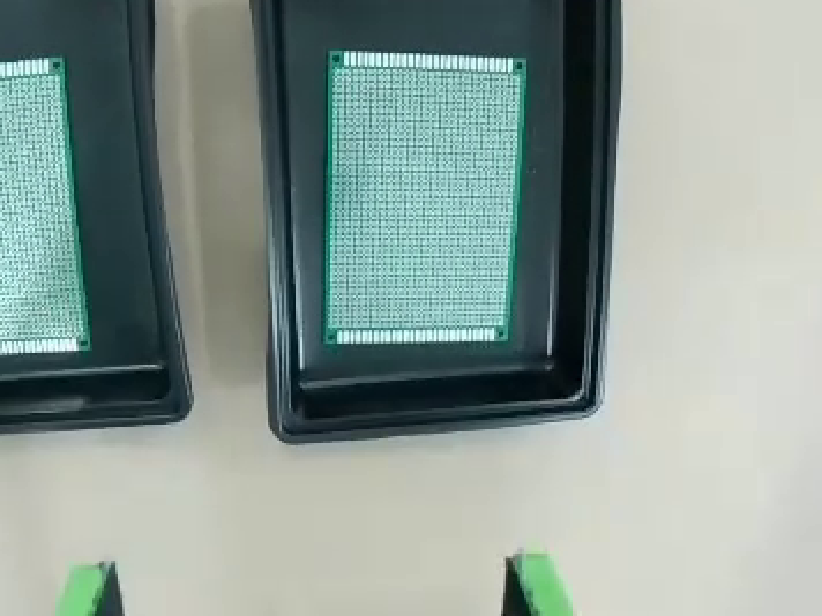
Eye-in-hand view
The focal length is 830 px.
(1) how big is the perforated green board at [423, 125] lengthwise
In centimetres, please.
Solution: 11.8
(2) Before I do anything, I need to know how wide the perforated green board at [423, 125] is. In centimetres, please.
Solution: 7.8
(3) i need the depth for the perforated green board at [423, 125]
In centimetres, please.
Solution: 32.1
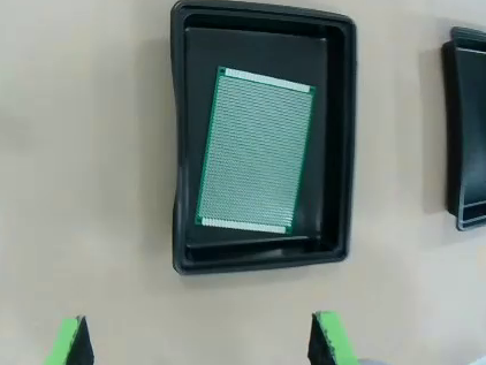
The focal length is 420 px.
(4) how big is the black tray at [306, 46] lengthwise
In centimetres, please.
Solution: 18.9
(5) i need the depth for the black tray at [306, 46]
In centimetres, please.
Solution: 30.7
